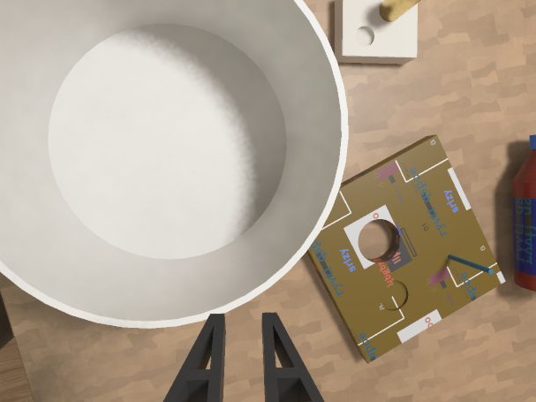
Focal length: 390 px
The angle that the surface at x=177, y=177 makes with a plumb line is 90°.
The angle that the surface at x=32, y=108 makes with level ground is 83°.
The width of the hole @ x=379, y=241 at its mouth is 4 centimeters.
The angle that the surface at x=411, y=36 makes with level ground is 0°.
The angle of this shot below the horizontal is 80°.
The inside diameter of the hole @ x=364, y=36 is 2 centimeters.
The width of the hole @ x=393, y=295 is 3 centimeters.
